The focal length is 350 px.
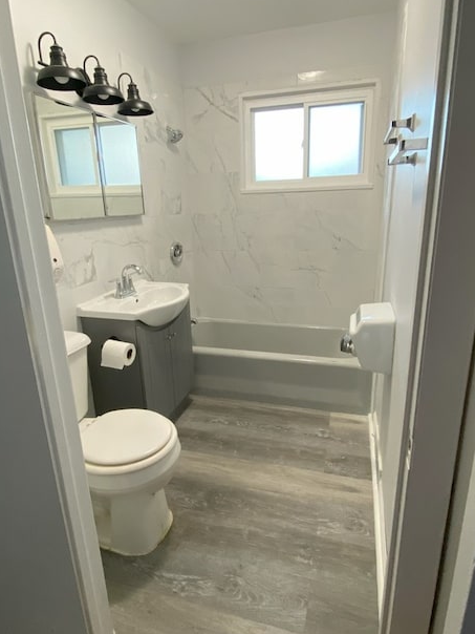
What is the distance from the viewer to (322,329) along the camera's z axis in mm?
2940

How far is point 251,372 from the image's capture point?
2.53 meters

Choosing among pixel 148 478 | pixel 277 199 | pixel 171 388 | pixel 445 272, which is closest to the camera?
pixel 445 272

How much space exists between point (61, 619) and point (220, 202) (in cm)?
269

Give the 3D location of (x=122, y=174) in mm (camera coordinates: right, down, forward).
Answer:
(-723, -903, 2194)

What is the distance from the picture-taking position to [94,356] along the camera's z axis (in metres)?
1.98

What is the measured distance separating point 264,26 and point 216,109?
2.12 ft

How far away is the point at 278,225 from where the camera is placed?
113 inches

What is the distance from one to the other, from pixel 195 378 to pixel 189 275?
0.96 m

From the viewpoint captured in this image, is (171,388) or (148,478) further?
(171,388)

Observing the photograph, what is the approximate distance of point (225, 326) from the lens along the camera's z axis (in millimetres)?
3190

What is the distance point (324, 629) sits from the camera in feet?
4.09

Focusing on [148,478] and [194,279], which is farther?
[194,279]

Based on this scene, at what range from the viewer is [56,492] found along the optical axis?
2.92 ft

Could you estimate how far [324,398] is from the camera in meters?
2.45

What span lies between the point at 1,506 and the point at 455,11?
114cm

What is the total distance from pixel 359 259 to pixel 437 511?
235cm

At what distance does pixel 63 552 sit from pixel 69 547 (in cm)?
3

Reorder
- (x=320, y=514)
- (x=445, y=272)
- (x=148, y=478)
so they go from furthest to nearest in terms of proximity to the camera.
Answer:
(x=320, y=514) > (x=148, y=478) > (x=445, y=272)

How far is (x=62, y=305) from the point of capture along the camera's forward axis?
1841mm

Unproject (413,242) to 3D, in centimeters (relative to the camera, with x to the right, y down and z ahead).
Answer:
(49, -21, 95)

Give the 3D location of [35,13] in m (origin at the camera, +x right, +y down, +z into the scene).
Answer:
(-0.92, -1.39, 1.57)

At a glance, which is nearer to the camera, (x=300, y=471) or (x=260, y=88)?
(x=300, y=471)
